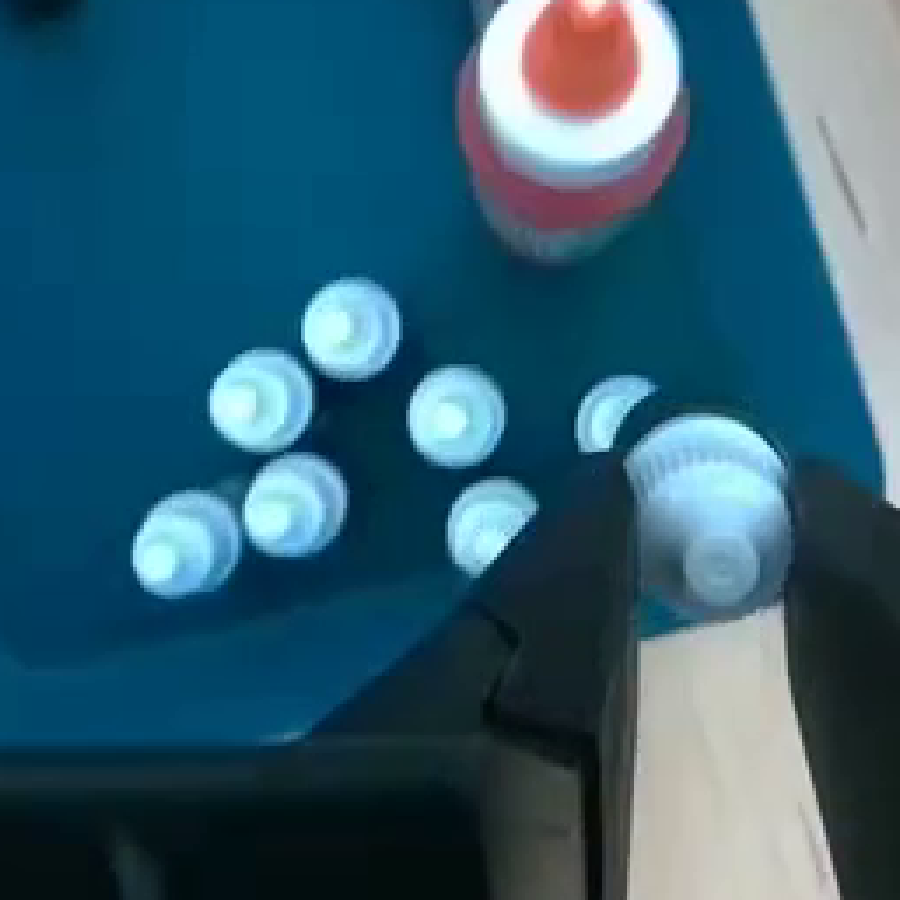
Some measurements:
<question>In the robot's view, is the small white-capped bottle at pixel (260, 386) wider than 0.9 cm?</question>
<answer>Yep.</answer>
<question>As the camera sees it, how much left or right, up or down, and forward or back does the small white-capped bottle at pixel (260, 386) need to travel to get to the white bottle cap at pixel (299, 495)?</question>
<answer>0.7 cm right, then 2.0 cm down, then 0.1 cm back.</answer>
